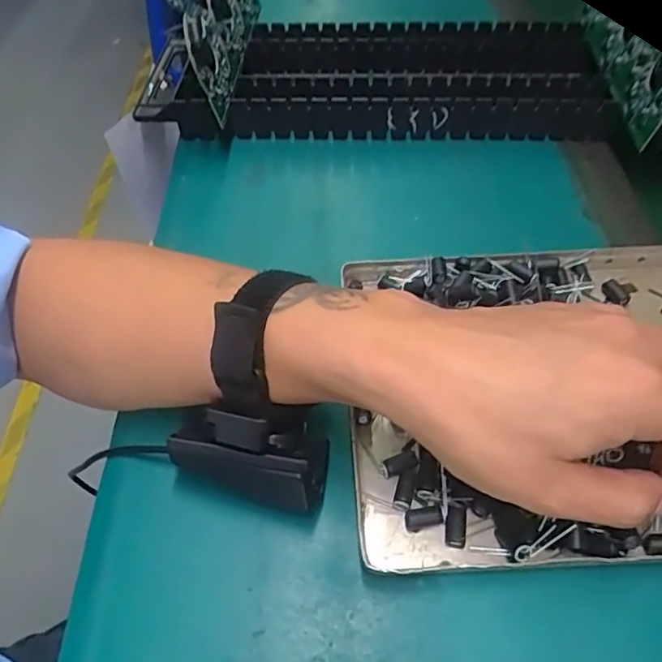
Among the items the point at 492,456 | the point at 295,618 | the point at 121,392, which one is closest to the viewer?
the point at 492,456

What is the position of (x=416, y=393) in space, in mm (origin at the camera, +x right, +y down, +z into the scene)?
(32, 23, 214)

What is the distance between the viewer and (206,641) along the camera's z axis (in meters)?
0.243

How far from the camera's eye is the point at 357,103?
43.0cm

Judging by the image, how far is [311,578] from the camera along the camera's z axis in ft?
0.837

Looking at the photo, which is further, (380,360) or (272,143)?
(272,143)

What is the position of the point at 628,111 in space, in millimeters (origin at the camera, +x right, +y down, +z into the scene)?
(217, -160, 424)

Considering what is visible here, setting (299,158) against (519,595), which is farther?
(299,158)

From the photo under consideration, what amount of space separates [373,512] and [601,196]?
0.949ft

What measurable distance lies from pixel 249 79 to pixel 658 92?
0.302m

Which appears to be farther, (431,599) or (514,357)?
(431,599)

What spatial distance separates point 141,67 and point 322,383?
2.150 meters

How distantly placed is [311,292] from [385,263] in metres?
0.113

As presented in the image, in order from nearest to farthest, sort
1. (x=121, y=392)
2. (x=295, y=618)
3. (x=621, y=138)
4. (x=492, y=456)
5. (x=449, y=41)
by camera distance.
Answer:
(x=492, y=456)
(x=295, y=618)
(x=121, y=392)
(x=621, y=138)
(x=449, y=41)

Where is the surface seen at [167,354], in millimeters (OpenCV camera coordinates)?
(-75, 11, 266)

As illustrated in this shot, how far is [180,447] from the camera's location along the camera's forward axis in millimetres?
267

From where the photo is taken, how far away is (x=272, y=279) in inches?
10.46

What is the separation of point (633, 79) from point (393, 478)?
35.5cm

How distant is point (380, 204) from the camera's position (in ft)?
1.361

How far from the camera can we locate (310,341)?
23.4 cm

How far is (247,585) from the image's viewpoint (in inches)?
10.05

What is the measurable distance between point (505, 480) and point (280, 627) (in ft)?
0.375

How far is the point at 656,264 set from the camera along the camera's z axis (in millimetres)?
361
